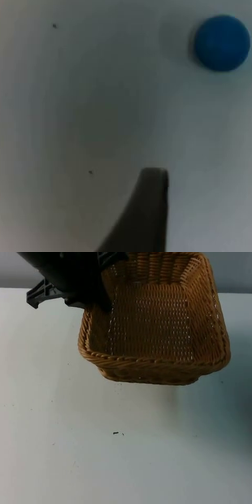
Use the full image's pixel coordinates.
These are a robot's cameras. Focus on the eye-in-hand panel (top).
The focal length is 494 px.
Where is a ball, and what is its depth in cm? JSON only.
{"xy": [222, 41], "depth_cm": 36.9}
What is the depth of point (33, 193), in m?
0.382
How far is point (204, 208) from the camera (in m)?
0.382
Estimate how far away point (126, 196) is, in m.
0.384
